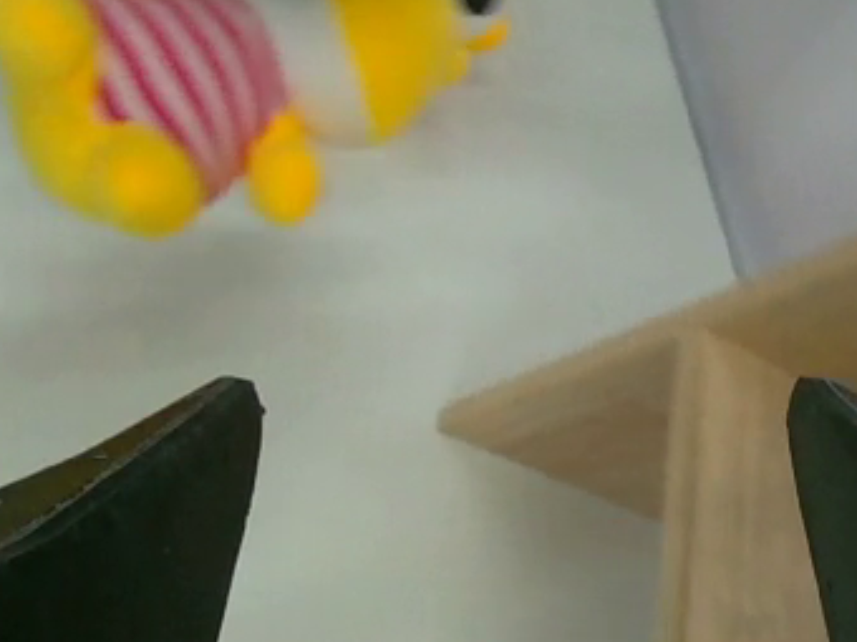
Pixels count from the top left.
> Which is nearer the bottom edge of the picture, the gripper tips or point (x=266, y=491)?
Point (x=266, y=491) is closer to the bottom edge than the gripper tips.
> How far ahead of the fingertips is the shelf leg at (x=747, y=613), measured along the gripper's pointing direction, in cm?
Roughly 6.4 cm.
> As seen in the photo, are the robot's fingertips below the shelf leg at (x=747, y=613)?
No.
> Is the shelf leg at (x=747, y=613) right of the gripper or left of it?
Right.
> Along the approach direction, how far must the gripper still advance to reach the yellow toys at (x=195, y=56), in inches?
7.5 in more.
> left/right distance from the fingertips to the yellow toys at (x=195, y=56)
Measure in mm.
Around 115 mm left.
